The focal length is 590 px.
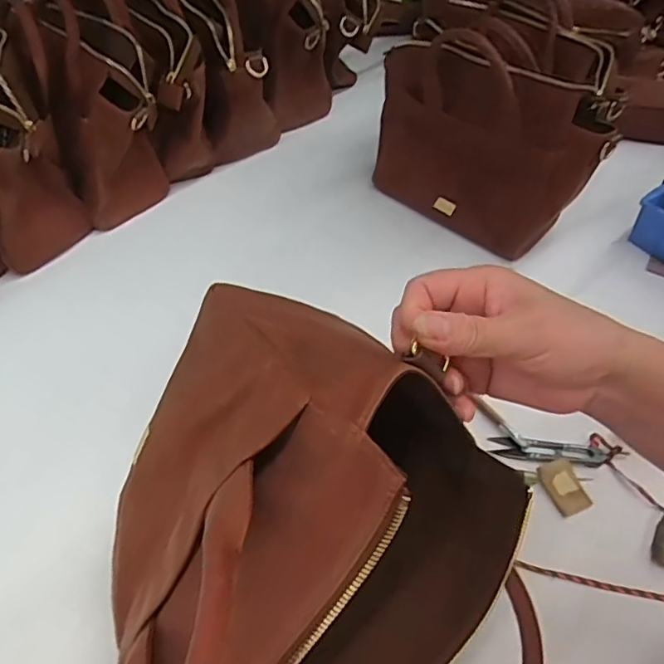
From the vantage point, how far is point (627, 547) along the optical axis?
495 millimetres

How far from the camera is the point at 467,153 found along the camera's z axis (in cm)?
70.9

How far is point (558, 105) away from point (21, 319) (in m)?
0.687

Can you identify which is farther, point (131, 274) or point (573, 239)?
point (131, 274)

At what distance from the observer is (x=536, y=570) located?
1.582ft

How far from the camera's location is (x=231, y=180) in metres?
0.904

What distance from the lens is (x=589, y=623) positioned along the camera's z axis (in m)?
0.462

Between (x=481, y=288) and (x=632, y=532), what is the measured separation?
326mm

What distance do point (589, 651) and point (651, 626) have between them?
5.5cm

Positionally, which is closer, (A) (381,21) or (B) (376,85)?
(B) (376,85)

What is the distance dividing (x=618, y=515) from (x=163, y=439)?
0.394m

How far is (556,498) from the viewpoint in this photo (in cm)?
52.1

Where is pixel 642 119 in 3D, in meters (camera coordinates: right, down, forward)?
(0.479, -0.329, 0.909)

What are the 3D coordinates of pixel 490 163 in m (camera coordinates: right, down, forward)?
(0.189, -0.201, 0.702)

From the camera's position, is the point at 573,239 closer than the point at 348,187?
Yes

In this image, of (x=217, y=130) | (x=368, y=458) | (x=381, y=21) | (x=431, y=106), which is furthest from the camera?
(x=381, y=21)

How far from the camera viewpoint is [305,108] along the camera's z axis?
38.60 inches

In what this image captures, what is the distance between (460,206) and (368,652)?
57.1 centimetres

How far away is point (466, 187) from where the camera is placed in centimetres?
74.0

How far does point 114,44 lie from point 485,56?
44.5 cm

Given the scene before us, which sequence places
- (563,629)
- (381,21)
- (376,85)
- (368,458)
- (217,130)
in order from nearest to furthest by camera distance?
1. (368,458)
2. (563,629)
3. (217,130)
4. (376,85)
5. (381,21)

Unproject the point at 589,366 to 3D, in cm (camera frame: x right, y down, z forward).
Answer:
(13.0, 1.7, 29.7)

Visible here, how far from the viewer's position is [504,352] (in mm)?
290
